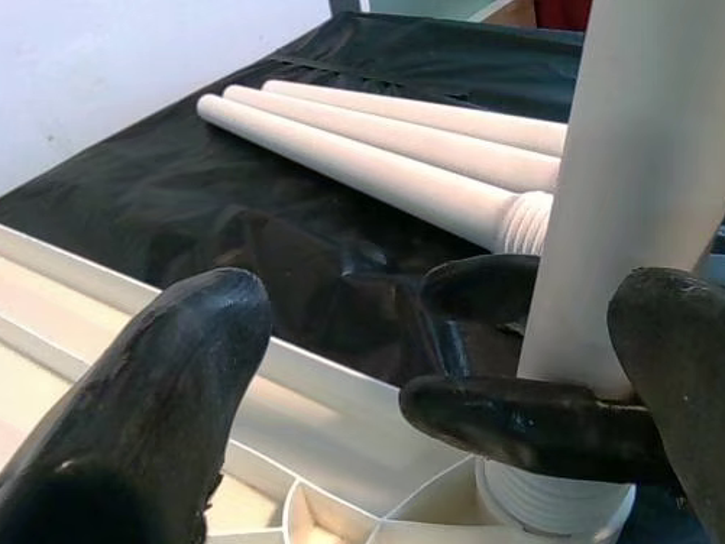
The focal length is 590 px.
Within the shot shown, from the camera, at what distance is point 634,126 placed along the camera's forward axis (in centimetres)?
10.2

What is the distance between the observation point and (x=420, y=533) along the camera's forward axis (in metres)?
0.186

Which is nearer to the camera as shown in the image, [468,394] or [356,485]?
[468,394]

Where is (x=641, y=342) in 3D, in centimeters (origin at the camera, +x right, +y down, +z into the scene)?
(4.4, 1.1, 9.1)

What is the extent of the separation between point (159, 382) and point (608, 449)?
102mm

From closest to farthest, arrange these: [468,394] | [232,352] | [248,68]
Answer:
1. [232,352]
2. [468,394]
3. [248,68]

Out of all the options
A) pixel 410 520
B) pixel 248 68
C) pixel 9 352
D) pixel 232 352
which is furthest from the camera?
pixel 248 68

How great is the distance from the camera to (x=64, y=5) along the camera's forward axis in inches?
20.71

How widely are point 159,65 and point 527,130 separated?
0.417 meters

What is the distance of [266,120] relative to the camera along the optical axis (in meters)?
0.461

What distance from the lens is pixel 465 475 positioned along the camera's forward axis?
0.644 ft

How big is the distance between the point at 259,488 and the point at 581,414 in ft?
0.427

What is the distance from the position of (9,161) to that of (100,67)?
0.407 ft

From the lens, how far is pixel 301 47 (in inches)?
27.73

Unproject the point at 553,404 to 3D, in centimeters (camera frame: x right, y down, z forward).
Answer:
(4.4, 3.0, 13.4)

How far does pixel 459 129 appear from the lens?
400 mm

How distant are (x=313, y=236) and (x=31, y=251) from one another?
171 mm

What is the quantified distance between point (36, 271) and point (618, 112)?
14.23 inches

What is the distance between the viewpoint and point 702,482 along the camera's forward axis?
7.5 centimetres

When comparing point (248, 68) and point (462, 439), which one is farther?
point (248, 68)

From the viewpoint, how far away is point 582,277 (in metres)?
0.125

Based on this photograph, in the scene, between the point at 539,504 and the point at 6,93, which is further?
the point at 6,93

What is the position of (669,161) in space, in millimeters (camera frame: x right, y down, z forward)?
(56, -20, 103)
